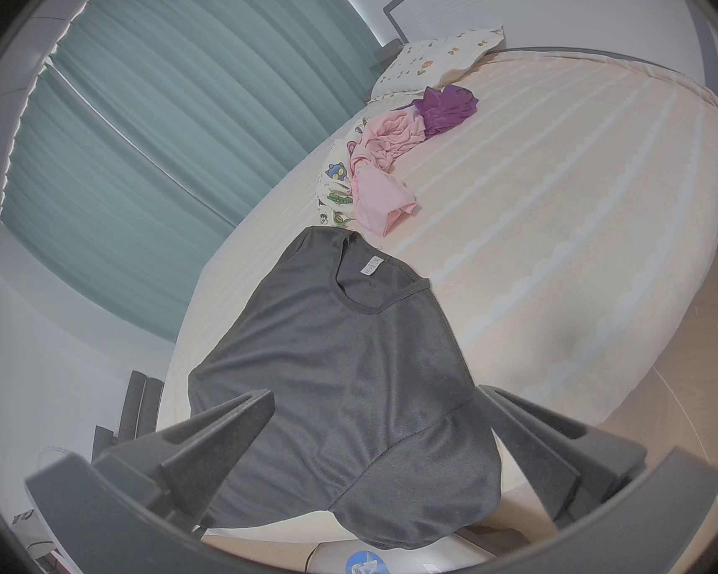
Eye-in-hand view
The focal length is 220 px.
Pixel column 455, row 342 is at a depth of 182 mm.
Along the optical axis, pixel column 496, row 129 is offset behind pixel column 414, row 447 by 144 mm.
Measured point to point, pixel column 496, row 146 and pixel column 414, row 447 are 418 mm apart.
